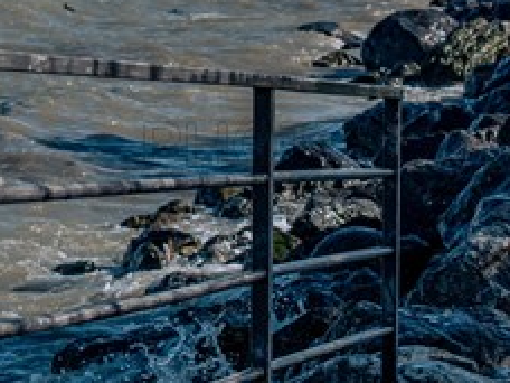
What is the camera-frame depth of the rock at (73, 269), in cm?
1488.3
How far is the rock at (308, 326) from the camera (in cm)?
895.3
